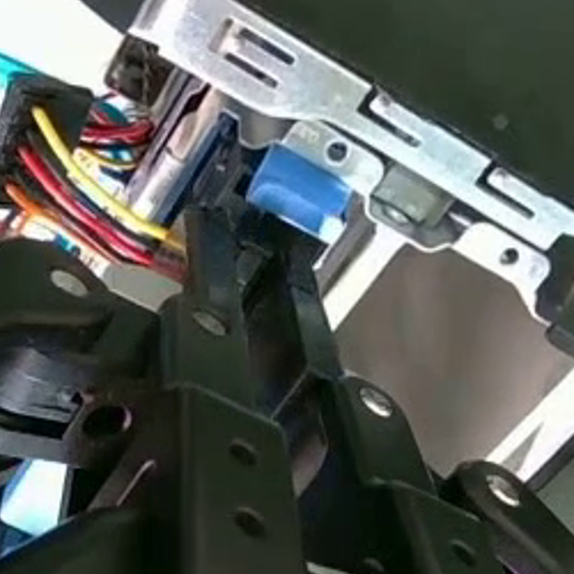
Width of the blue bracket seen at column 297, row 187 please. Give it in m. Roughly 0.011 m
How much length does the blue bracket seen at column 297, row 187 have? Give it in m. Roughly 0.017 m
